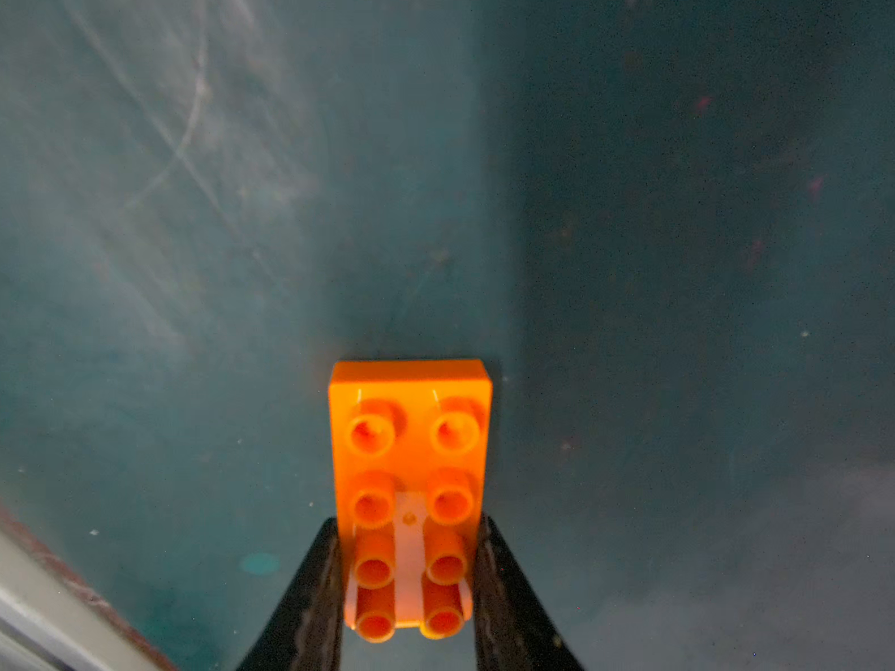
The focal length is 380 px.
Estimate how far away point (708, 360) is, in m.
0.090
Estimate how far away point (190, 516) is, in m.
0.107
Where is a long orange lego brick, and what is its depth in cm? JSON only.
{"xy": [409, 439], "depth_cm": 7.8}
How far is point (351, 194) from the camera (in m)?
0.067
